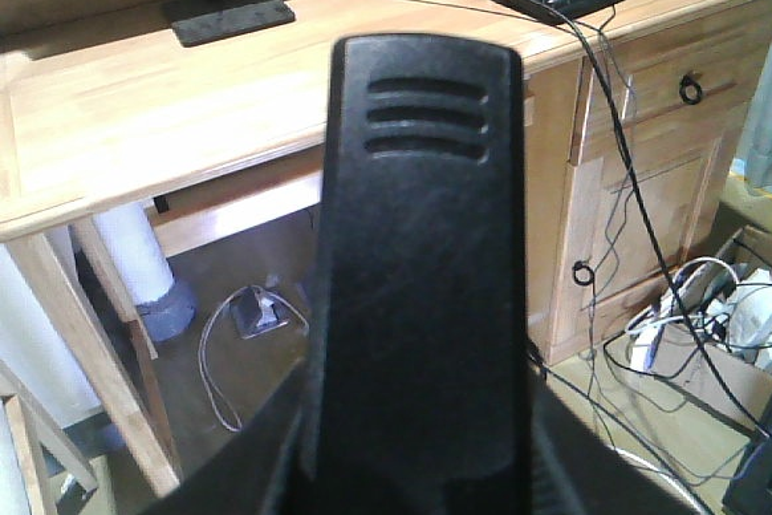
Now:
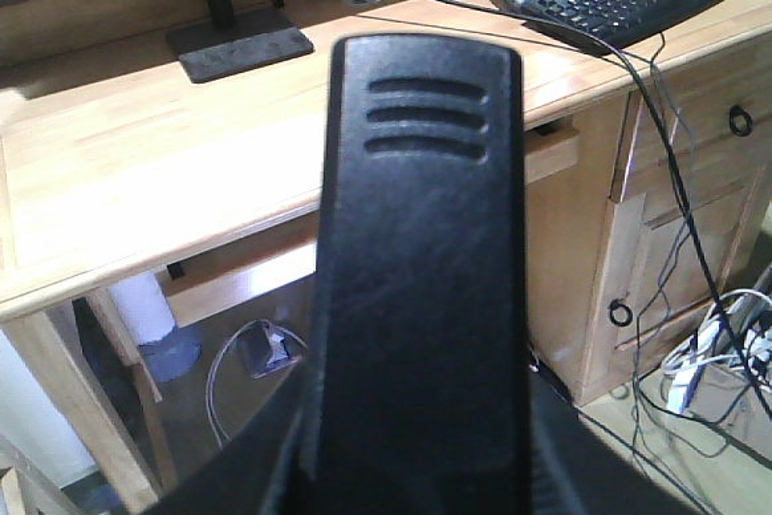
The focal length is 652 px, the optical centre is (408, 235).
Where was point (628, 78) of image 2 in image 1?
[577, 45]
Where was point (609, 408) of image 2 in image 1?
[577, 368]
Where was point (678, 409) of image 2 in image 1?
[640, 368]
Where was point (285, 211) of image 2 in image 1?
[260, 152]
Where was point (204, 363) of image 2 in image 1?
[198, 324]
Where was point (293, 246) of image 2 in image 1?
[270, 186]
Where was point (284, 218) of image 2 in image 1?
[260, 159]
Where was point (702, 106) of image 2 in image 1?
[653, 75]
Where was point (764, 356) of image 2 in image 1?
[721, 318]
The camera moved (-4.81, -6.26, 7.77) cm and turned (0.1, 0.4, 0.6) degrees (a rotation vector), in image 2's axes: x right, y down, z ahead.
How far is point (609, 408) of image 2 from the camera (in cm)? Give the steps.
In image 1: (577, 368)
Lens distortion: small
Without the rotation = (577, 368) rotated by (-0.1, -0.4, -0.6) degrees = (574, 367)
Disparity in y = 367 - 408 = -41 px
Pixels from centre = 367 - 235 = 132 px
Depth = (focal length * move down - pixels from centre * move ahead) / disparity = (652 * (-6.26) - 132 * 7.77) / (-41) = (-4081.52 - 1025.64) / (-41) = -5107.16 / (-41) = 124.6 cm
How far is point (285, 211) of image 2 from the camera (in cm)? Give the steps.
In image 1: (260, 152)
Lens distortion: small
Without the rotation = (260, 152) rotated by (-0.1, -0.4, -0.6) degrees = (254, 155)
Disparity in y = 155 - 211 = -56 px
Pixels from centre = 155 - 235 = -80 px
Depth = (focal length * move down - pixels from centre * move ahead) / disparity = (652 * (-6.26) - (-80) * 7.77) / (-56) = (-4081.52 - (-621.6)) / (-56) = -3459.92 / (-56) = 61.8 cm
